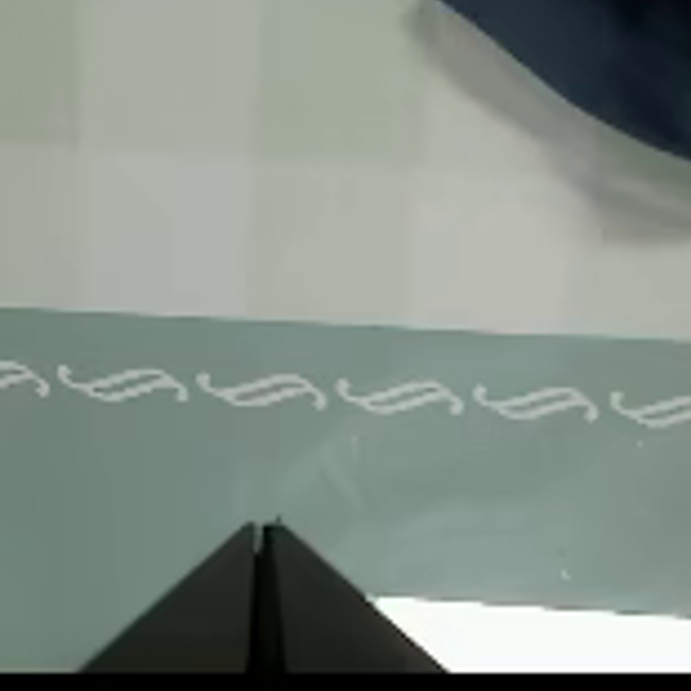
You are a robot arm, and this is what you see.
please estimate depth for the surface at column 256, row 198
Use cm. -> I'd estimate 26 centimetres.
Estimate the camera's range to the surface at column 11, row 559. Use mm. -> Depth: 290 millimetres.
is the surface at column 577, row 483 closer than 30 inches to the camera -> Yep.
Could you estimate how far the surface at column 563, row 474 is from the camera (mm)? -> Around 298 millimetres.
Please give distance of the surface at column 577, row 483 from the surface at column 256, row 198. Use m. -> Looks like 0.12 metres.
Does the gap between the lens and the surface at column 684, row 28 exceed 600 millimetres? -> Nope.
